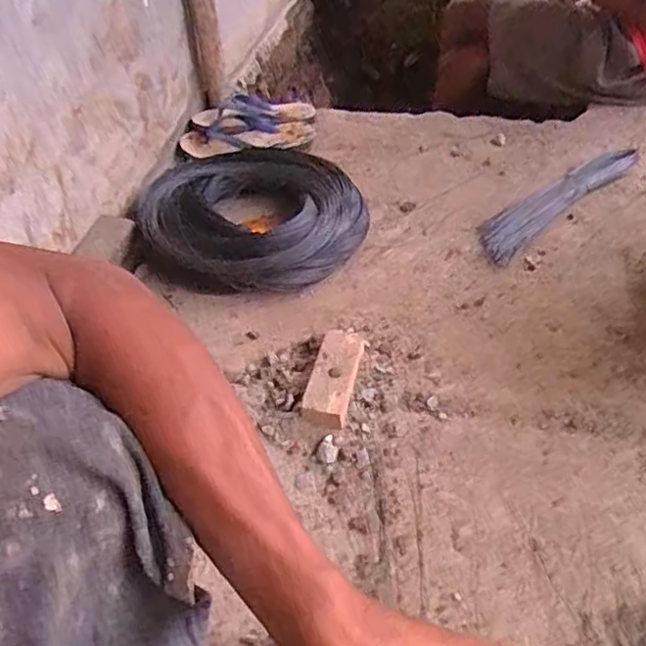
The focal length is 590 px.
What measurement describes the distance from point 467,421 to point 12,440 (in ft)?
2.002

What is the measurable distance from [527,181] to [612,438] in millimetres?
537

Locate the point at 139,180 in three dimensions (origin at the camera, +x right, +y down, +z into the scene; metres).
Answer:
(-0.309, -0.240, 1.019)

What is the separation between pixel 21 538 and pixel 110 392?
7.2 centimetres

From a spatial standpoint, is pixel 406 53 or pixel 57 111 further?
pixel 406 53

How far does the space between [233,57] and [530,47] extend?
0.614m

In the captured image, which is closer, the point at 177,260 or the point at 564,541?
the point at 564,541

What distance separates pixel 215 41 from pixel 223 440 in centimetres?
101.5

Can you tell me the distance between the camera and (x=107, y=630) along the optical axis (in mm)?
249

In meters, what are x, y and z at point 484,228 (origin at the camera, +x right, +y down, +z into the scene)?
(0.267, -0.155, 0.976)

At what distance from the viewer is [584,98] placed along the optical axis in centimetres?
121.3

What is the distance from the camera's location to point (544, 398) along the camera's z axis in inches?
29.81

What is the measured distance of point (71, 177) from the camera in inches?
33.34

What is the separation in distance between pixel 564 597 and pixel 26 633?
54.5 cm

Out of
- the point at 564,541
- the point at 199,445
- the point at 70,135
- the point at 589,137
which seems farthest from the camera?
the point at 589,137

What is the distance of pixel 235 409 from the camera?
272 millimetres

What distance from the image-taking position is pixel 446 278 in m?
0.914

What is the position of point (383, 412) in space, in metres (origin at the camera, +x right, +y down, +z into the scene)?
(0.078, 0.116, 0.754)

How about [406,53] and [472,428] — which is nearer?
[472,428]

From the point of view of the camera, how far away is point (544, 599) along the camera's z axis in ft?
1.941

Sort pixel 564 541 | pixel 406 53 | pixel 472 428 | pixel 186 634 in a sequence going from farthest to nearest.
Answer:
1. pixel 406 53
2. pixel 472 428
3. pixel 564 541
4. pixel 186 634

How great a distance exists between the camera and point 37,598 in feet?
0.712

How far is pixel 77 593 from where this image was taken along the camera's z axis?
0.761ft
